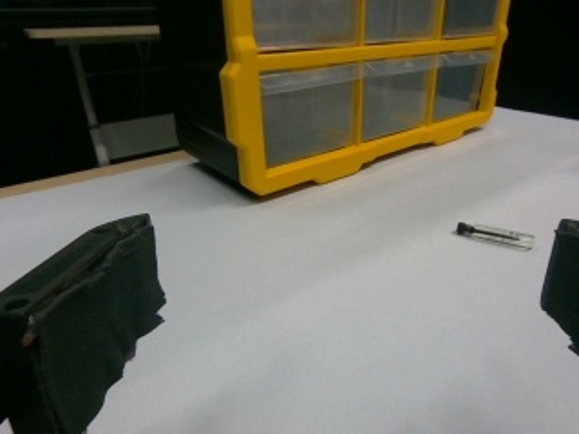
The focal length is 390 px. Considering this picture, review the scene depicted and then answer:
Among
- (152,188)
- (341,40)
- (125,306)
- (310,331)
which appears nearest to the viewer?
(125,306)

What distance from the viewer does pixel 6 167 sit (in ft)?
3.987

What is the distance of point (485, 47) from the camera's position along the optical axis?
475 mm

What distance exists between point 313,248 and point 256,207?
0.279 feet

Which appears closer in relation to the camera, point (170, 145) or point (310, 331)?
point (310, 331)

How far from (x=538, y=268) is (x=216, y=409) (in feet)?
0.694

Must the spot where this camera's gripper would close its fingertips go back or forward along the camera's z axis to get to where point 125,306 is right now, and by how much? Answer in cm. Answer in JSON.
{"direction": "back", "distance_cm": 3.4}

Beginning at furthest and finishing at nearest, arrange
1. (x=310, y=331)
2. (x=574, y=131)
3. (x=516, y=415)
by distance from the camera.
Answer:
(x=574, y=131) → (x=310, y=331) → (x=516, y=415)

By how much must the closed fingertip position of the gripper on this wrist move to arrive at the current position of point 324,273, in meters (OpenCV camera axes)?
(0.006, 0.029, 0.139)

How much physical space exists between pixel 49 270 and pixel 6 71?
1400 millimetres

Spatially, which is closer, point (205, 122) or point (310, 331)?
point (310, 331)

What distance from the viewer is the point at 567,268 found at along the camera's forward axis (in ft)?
0.282

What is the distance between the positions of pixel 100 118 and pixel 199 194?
4.065ft

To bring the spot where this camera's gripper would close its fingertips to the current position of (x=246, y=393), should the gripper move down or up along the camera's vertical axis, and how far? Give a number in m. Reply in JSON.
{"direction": "down", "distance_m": 0.070}

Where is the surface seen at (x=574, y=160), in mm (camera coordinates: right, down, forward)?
(319, -64, 419)

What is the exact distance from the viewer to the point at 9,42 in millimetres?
1147

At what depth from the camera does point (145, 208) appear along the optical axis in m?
0.349

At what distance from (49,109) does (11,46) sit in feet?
0.613

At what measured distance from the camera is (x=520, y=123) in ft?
1.827

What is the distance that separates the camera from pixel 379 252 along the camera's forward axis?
27.0 cm

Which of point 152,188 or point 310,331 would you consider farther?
point 152,188

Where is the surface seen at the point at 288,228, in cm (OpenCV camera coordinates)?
(0.0, 0.9, 30.6)

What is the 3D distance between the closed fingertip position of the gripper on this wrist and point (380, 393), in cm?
9.3

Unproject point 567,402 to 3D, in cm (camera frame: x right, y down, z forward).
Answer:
(11.8, 7.9, 15.9)

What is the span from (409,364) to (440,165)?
0.940ft

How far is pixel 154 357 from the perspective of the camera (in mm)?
196

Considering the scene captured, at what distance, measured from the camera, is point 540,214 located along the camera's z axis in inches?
12.18
